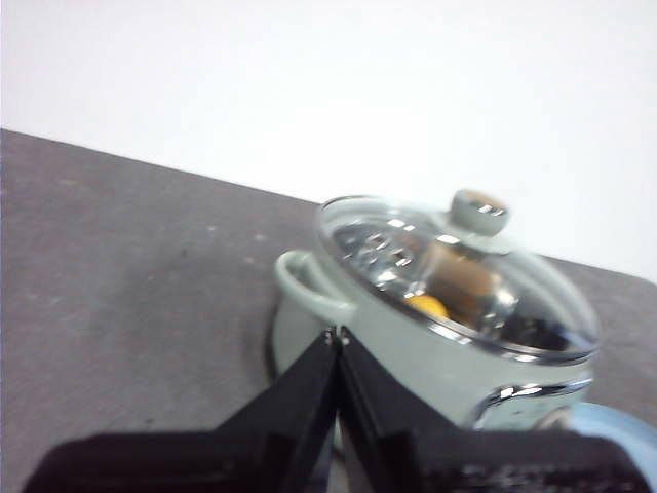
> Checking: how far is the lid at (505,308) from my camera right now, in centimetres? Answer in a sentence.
Along the camera's viewing axis, the lid at (505,308) is 44.3 centimeters out.
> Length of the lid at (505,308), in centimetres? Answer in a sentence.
At its longest, the lid at (505,308) measures roughly 23.1 centimeters.
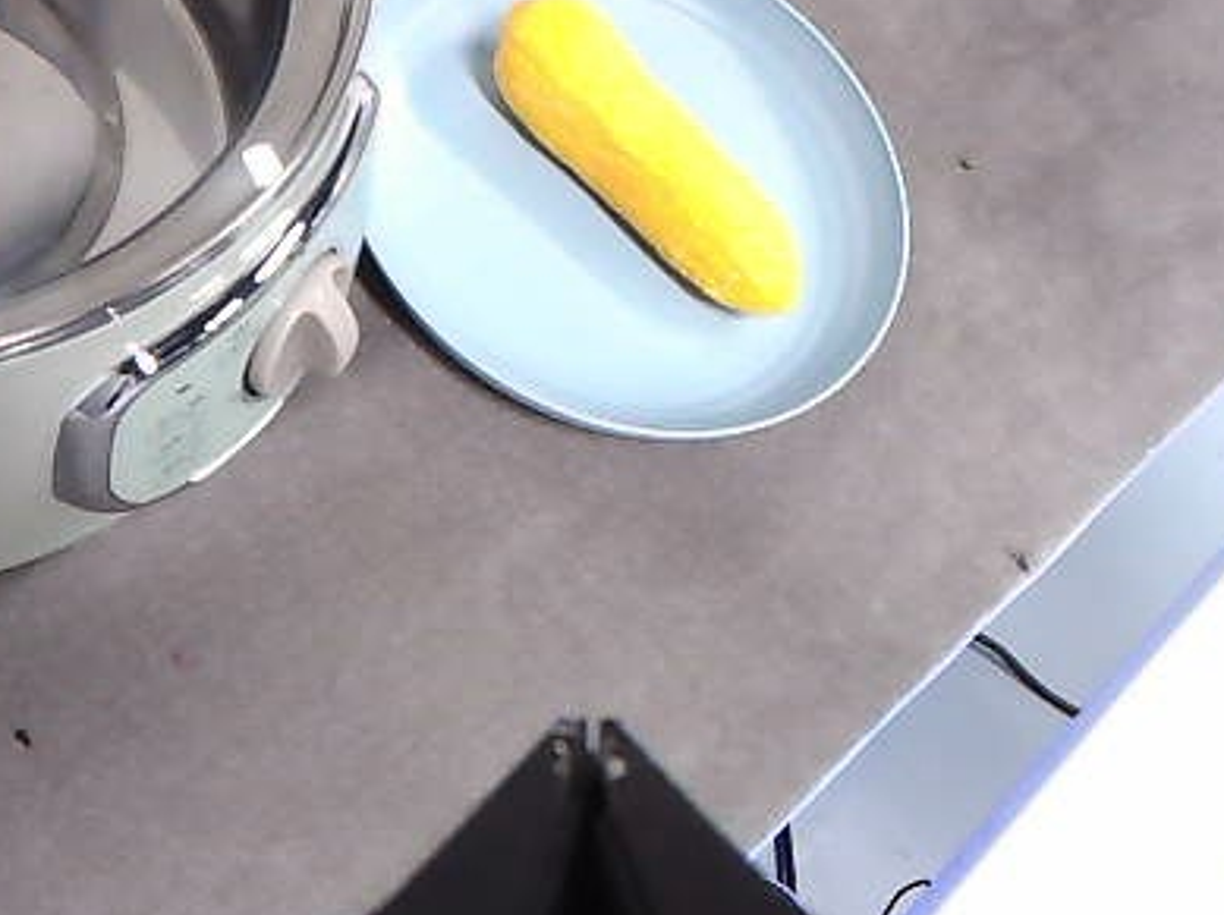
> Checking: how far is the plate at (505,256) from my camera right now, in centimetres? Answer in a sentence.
Along the camera's viewing axis, the plate at (505,256) is 46.5 centimeters out.
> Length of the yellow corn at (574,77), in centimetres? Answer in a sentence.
At its longest, the yellow corn at (574,77) measures roughly 13.2 centimeters.
